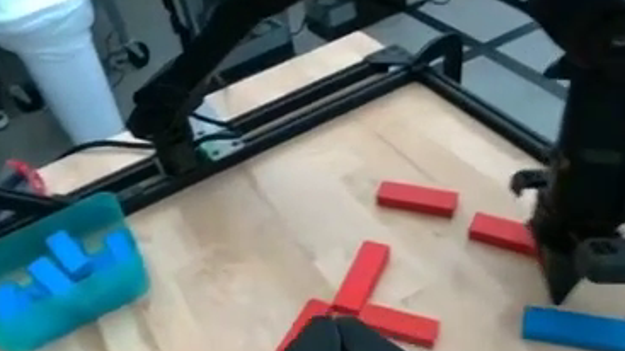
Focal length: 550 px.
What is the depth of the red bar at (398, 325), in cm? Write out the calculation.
Real size ≈ 7.5 cm
Edges: (359, 315), (437, 335)
Size in pixels = sqrt((437 - 359)^2 + (335 - 315)^2) = 81 px
Distance = focal length * real size / size in pixels = 550 * 7.5 / 81 = 50.9 cm
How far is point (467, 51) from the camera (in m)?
2.375
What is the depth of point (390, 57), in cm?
83.0
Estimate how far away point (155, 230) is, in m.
0.688
